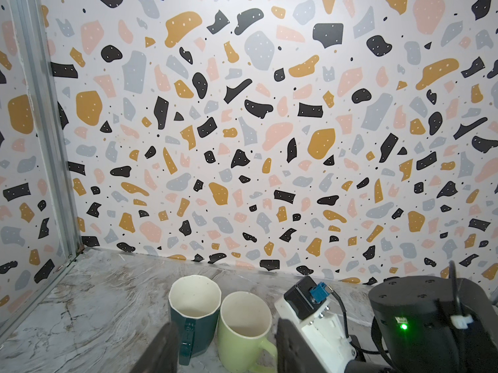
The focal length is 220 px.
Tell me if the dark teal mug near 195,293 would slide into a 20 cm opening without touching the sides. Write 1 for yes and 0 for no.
1
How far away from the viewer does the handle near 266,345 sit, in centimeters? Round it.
33 cm
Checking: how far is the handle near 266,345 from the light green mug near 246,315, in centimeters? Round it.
7 cm
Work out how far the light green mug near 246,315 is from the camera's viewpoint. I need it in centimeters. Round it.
39 cm
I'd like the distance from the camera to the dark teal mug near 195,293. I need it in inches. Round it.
16 in
